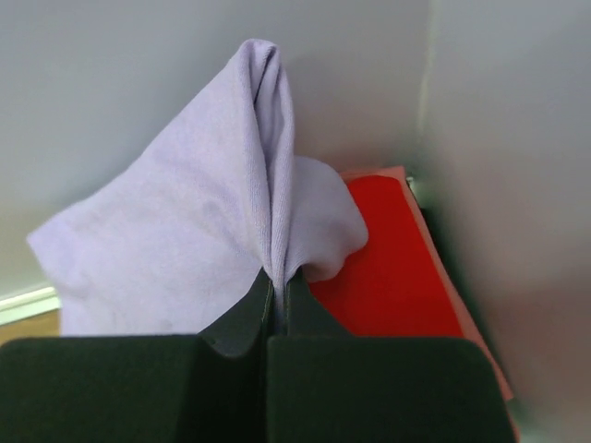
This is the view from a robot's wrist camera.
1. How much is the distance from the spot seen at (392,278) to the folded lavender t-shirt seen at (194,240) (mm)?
Approx. 123 millimeters
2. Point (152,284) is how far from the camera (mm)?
Approx. 192 millimeters
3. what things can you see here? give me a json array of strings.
["pale lavender cloth", "flat red item with a pinkish edge", "dark gripper fingers", "grey walls or panels"]
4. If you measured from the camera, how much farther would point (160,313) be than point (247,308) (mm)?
Approx. 93 millimeters
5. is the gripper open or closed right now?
it's closed, with its fingers pinched together.
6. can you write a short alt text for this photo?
a dark gripper holds up a pale lavender cloth above something flat and red, next to plain grey surfaces.
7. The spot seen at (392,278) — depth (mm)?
Approx. 226 millimeters
